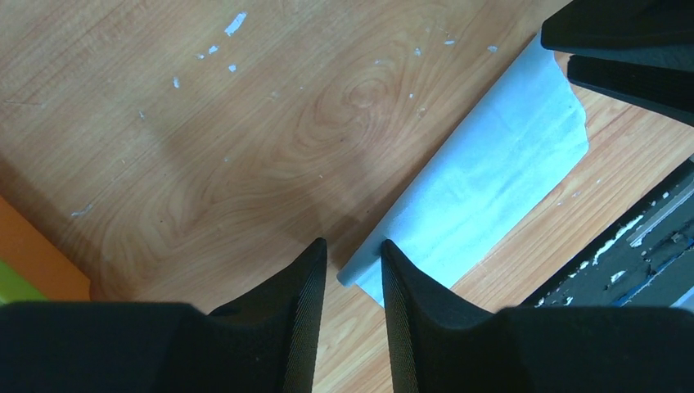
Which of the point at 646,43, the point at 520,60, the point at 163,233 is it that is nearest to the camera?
the point at 646,43

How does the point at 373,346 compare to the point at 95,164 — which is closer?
the point at 95,164

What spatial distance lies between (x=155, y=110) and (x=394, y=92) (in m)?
0.084

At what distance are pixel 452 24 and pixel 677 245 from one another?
0.251 meters

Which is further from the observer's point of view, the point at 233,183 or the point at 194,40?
the point at 233,183

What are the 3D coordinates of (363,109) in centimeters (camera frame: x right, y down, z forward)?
(0.4, -3.5, 13.5)

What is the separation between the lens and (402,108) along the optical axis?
14.1 cm

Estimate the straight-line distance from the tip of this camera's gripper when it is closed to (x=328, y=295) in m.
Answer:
0.031

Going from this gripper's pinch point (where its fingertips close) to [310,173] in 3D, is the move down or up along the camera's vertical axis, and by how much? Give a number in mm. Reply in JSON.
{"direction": "up", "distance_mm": 29}

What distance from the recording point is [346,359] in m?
0.184

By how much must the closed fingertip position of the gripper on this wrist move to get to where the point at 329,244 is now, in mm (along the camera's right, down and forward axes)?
(-10, 1, 4)

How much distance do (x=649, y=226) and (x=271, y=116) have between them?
0.260 m

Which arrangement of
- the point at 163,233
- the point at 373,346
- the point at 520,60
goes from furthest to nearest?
the point at 373,346, the point at 520,60, the point at 163,233

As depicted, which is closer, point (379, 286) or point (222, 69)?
point (222, 69)

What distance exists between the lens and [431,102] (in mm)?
144

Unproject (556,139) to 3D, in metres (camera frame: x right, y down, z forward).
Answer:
(0.101, -0.030, 0.175)

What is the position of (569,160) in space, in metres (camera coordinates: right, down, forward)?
(0.113, -0.021, 0.184)

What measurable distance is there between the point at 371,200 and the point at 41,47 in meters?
0.117

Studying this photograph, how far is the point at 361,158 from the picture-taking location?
0.470 feet

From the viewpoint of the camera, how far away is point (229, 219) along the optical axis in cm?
13.4

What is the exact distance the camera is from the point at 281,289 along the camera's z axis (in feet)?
0.292

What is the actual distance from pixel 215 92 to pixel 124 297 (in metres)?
0.084

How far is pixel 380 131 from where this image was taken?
142 mm

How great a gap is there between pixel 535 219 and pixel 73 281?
8.13 inches

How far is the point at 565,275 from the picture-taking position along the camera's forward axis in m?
0.226

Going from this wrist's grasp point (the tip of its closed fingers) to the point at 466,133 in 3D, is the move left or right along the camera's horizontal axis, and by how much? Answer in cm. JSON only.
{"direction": "right", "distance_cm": 5.1}

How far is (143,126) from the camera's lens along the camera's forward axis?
0.113 metres
